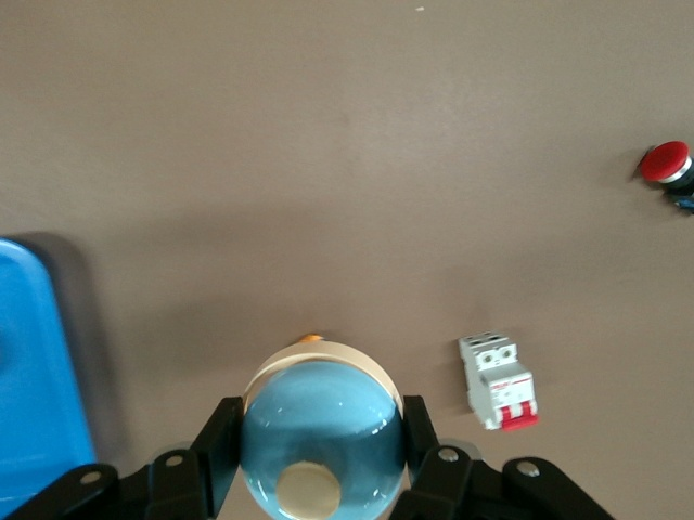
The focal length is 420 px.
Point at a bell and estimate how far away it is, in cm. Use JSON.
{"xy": [320, 440], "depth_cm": 12.5}
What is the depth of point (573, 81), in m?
0.365
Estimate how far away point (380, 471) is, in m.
0.129
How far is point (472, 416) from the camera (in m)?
0.420
